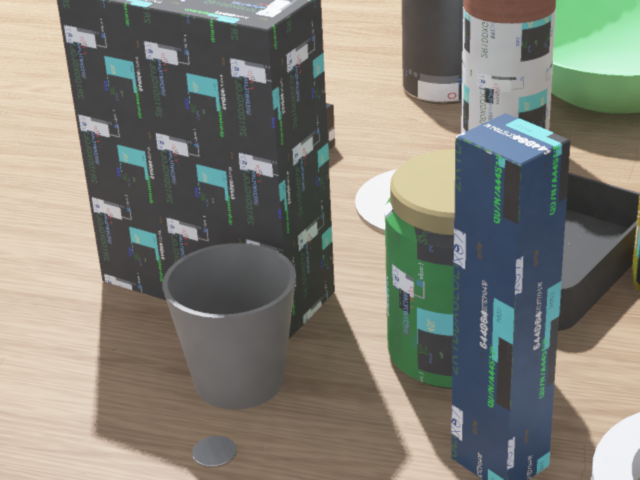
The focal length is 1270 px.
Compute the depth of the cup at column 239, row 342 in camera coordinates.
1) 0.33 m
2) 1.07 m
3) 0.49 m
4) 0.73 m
4) 0.73 m
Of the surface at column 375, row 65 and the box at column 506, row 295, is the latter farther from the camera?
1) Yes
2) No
2) No
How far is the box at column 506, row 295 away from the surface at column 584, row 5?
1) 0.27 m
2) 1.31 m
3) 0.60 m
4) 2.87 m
3) 0.60 m
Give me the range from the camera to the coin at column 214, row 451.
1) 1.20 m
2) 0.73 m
2) 0.73 m
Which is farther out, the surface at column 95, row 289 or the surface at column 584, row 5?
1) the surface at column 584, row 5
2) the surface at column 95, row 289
1) the surface at column 584, row 5
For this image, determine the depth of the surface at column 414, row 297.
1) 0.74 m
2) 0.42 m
1) 0.74 m
